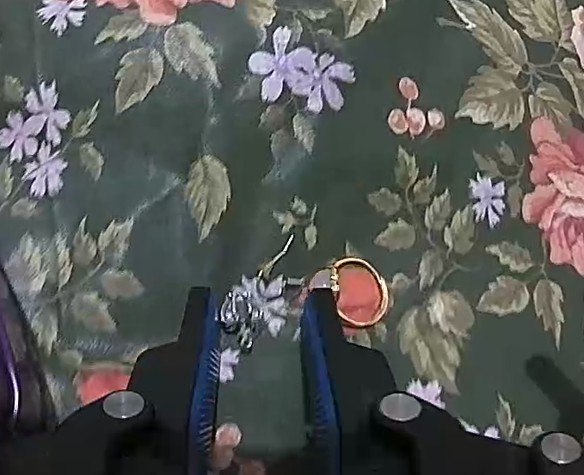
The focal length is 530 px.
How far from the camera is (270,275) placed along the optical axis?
12.6 centimetres

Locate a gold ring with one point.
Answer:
(359, 295)

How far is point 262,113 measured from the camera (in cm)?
12.8

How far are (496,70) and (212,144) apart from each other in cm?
9.4

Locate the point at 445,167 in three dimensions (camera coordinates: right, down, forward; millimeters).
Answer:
(43, -19, 143)

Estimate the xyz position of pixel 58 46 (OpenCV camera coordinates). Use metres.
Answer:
(-0.061, -0.049, 0.122)

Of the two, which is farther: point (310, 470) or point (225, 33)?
point (225, 33)

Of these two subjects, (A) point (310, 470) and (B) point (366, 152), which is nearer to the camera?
(A) point (310, 470)

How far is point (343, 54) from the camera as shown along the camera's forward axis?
13.5cm

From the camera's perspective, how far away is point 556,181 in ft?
0.504

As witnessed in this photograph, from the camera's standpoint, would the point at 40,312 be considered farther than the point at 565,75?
No

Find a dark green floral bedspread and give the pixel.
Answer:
(312, 136)

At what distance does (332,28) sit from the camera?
13.5 cm

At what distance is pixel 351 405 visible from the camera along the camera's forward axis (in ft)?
0.266

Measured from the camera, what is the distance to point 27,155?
121 millimetres

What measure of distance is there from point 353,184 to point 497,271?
48mm

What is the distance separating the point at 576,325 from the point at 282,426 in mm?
88

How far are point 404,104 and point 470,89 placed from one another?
0.025 metres

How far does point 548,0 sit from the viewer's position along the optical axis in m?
0.167
